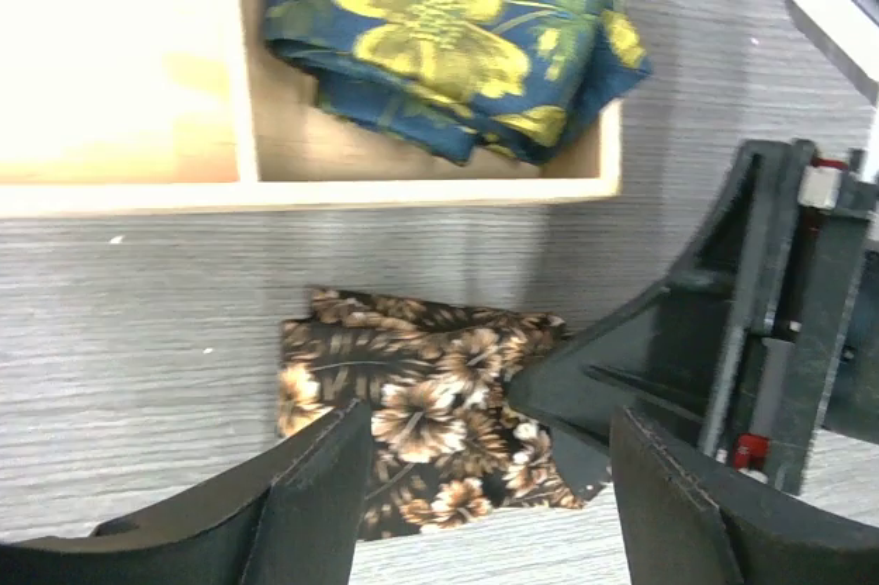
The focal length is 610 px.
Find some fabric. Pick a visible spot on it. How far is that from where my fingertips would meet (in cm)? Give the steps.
Where the fingertips would meet: pixel (488, 414), depth ≈ 14.9 cm
Fabric: pixel (452, 73), depth ≈ 15.4 cm
Forward = object depth − fingertip depth = 15.4 − 14.9 = 0.5 cm
Right of the fingertips ≈ -0.9 cm
Down from the fingertips ≈ -8.6 cm
Total distance = √(forward² + right² + down²) = √(0.5² + (-0.9)² + (-8.6)²) = 8.7 cm
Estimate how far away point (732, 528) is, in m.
0.073
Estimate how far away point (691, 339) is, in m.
0.183
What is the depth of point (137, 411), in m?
0.208
